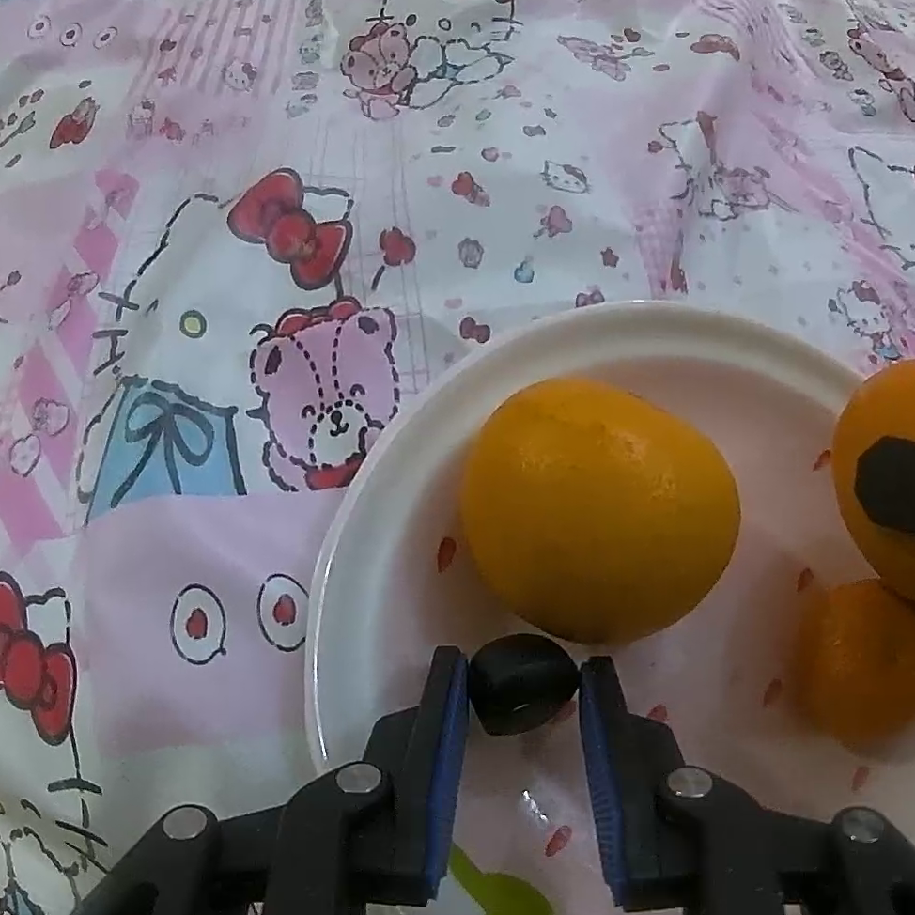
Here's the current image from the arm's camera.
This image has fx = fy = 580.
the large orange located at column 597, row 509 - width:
6.0 centimeters
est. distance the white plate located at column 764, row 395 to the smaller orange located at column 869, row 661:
8.5 centimeters
